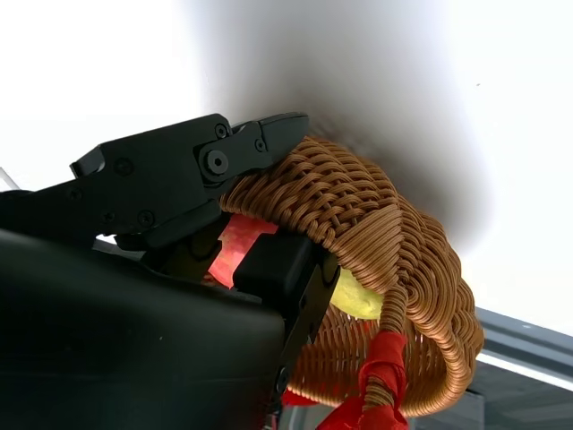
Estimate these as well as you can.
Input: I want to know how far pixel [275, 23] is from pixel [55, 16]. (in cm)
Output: 13.1 cm or so.
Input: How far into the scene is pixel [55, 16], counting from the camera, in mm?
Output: Roughly 198 mm.
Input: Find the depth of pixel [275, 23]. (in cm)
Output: 16.7 cm, roughly.
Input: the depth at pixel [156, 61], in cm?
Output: Looks like 20.1 cm.
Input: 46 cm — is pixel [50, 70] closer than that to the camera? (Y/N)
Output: Y.
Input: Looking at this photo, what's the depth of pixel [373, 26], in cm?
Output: Around 15.6 cm.
